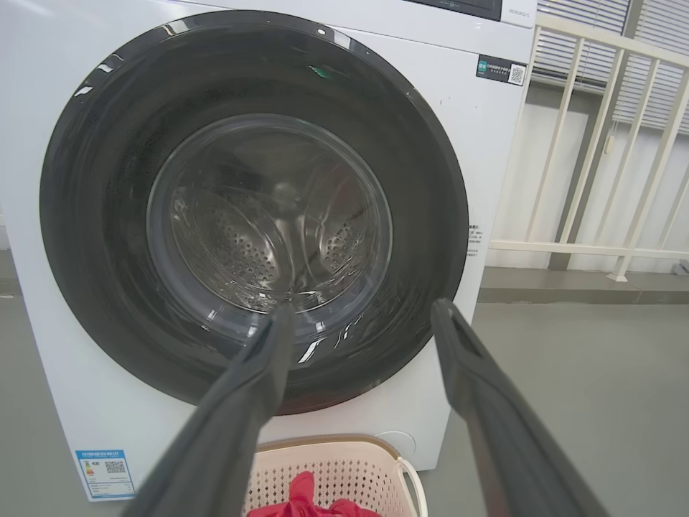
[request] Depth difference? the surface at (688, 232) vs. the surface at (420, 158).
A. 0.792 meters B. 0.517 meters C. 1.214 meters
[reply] C
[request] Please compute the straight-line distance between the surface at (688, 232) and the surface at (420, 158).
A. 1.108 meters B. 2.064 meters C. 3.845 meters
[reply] B
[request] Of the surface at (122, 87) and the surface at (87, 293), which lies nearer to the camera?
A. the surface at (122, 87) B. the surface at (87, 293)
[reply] A
